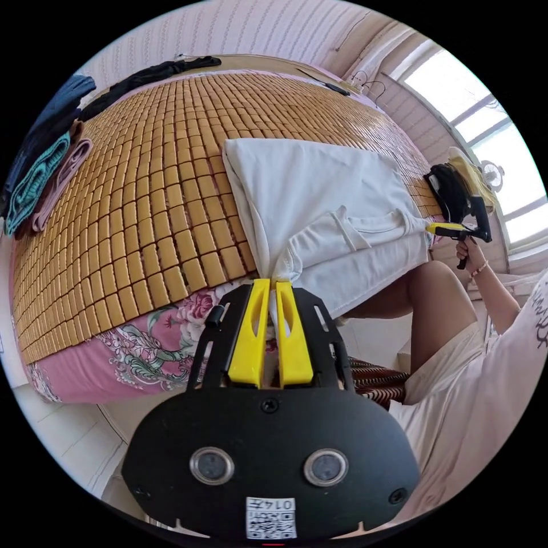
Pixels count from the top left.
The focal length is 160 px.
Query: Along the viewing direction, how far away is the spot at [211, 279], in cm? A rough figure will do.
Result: 20 cm
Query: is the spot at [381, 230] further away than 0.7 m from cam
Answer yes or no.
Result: no
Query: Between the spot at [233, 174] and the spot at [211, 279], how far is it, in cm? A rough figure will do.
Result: 17 cm
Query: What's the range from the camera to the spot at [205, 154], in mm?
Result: 224 mm
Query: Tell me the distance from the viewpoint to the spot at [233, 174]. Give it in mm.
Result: 225 mm
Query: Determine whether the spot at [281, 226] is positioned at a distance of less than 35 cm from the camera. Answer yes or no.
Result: yes
